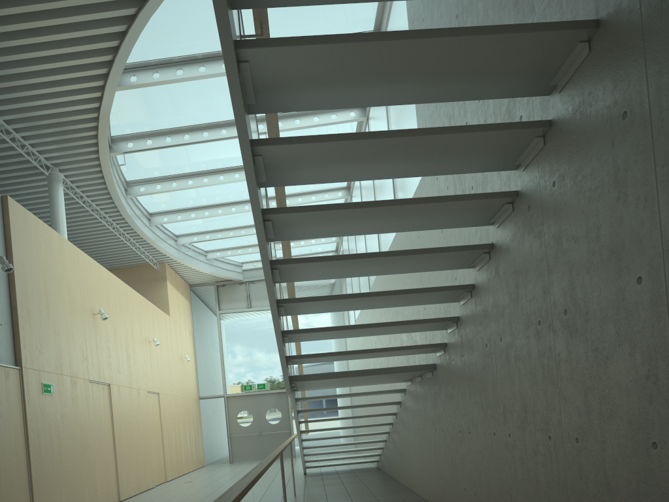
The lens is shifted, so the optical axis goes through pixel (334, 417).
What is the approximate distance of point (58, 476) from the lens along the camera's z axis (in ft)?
24.0

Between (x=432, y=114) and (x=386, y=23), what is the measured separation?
2.77 meters

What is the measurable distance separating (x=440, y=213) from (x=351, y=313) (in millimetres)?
11729

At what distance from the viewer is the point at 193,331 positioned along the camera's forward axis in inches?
683

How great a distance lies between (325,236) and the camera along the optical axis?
145 inches

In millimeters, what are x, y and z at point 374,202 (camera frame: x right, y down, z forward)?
(231, -1252, 3245)

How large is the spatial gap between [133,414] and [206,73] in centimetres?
601

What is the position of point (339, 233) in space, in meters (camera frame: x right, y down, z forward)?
(0.03, -1.21, 3.64)

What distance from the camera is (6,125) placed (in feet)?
23.3

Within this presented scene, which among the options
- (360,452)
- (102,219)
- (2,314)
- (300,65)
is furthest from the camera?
(360,452)

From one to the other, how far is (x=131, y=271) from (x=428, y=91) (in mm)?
13179

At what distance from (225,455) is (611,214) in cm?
1582

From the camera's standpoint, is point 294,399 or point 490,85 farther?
point 294,399

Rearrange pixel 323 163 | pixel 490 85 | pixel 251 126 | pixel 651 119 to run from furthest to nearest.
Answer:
pixel 251 126 > pixel 323 163 > pixel 490 85 > pixel 651 119

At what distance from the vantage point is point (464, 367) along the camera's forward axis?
4.69 meters

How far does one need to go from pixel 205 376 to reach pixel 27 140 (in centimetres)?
1009

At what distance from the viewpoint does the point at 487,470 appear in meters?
4.34

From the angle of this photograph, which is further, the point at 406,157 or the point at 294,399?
the point at 294,399

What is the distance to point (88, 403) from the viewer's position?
8.52 meters

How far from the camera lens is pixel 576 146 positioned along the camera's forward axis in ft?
8.45

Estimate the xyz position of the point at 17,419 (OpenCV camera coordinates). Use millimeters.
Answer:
(-3690, 24, 6458)

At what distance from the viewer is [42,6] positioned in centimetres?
531

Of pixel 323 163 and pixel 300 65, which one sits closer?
pixel 300 65
